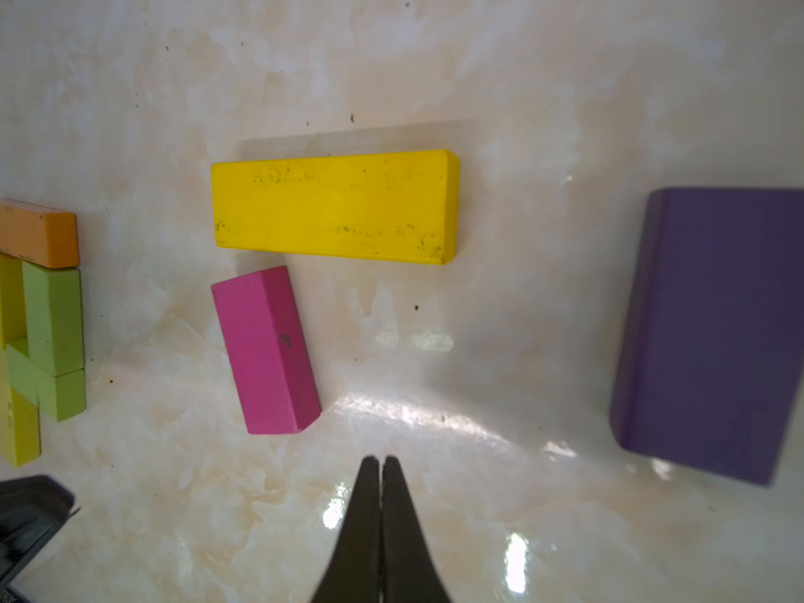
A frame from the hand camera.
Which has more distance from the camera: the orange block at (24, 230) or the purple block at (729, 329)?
The farther one is the orange block.
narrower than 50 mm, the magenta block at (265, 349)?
yes
